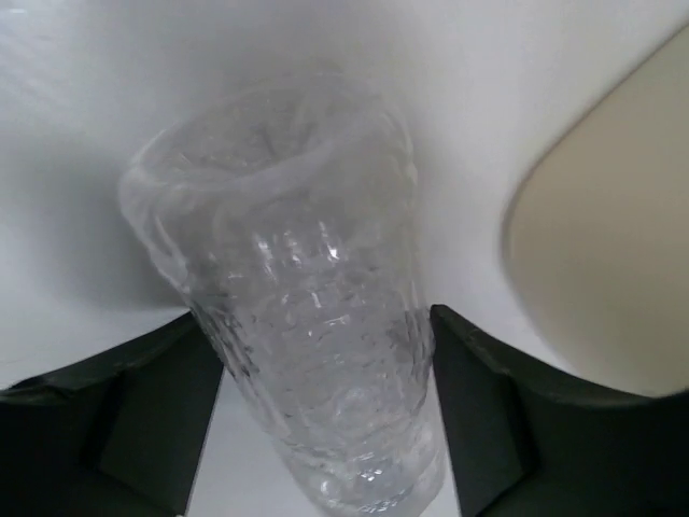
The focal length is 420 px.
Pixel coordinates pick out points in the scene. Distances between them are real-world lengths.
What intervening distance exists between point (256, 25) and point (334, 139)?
35 mm

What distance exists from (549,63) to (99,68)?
140mm

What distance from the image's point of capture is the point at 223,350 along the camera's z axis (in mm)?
129

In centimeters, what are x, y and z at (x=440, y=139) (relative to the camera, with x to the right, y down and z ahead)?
(3.3, -4.2, 14.5)

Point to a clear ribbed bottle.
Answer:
[307,323]

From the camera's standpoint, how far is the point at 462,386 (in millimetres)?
104

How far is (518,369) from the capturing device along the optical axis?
84mm

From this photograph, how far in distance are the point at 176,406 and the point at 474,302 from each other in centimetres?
13.7

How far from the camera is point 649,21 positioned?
0.15 m

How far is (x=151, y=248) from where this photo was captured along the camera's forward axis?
121 mm

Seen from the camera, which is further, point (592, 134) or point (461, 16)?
point (592, 134)

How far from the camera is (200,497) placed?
200mm

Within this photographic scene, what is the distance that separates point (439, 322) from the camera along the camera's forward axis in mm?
130

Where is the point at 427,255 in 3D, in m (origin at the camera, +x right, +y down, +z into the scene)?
(0.033, -0.003, 0.170)

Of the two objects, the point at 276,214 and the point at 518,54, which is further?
the point at 518,54

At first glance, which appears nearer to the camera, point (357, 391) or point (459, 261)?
point (357, 391)

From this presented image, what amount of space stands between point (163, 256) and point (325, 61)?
72mm

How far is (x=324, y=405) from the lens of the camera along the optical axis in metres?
0.14
